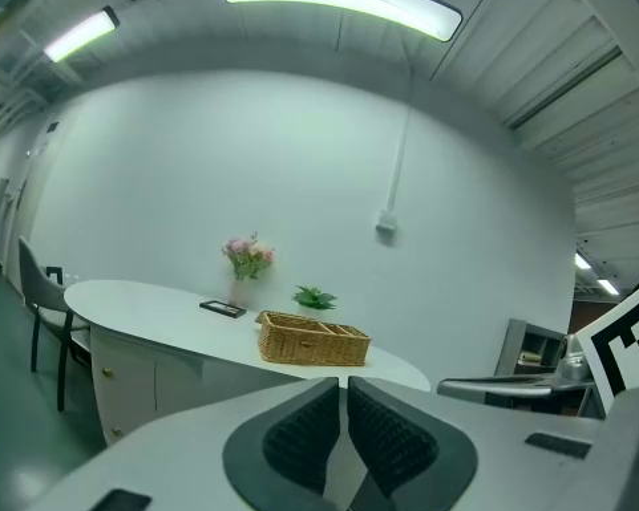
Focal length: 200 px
Please report the distance between the lens and the point at (225, 414). -> Approximately 60 mm.
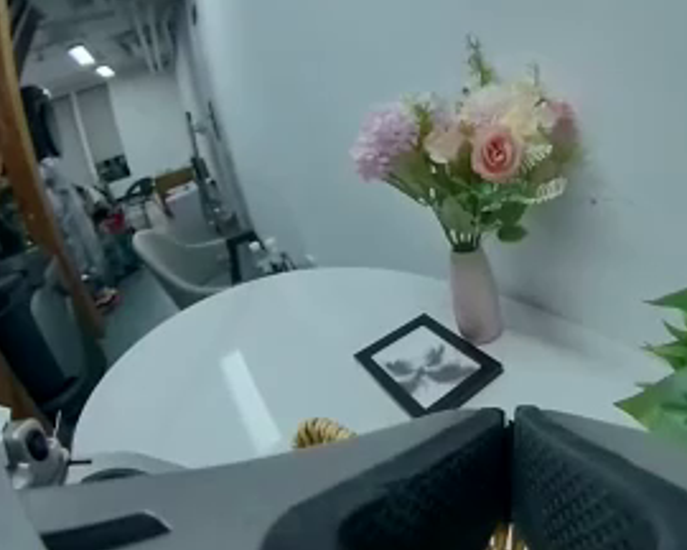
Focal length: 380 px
Please report the distance between the lens and the point at (454, 210). -> Approximately 386 mm.
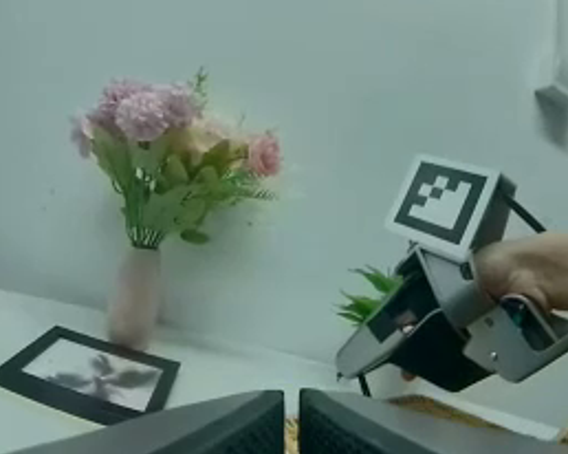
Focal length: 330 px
Please report the distance between the lens and the point at (344, 181). -> Approximately 490 mm.
